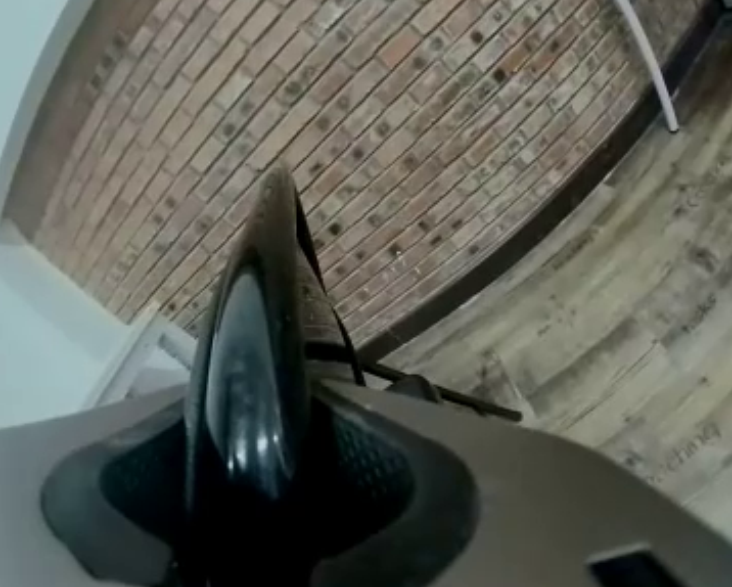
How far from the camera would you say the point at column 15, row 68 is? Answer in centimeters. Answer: 29.8 centimeters
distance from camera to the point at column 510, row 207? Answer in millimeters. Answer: 901 millimeters
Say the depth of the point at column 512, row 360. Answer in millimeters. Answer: 832 millimeters
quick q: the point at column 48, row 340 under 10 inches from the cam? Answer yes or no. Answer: no
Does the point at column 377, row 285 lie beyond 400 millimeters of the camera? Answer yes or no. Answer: yes
